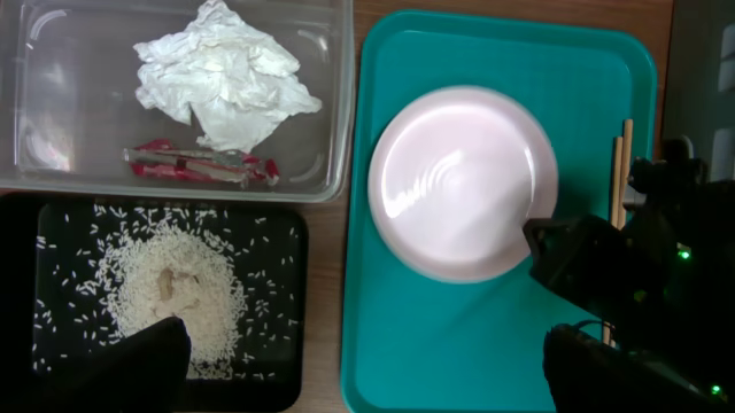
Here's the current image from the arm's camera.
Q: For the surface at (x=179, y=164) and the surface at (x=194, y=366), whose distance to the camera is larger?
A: The surface at (x=194, y=366)
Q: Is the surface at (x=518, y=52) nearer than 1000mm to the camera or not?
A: Yes
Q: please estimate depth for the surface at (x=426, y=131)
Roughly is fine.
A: 374mm
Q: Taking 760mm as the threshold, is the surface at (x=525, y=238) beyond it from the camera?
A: No
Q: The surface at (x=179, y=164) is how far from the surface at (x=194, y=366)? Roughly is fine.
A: 199mm
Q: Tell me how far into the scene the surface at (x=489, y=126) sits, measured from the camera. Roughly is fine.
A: 379mm
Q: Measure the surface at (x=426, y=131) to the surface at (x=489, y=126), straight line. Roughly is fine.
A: 65mm
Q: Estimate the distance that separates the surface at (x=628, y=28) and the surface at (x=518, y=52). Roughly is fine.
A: 127mm
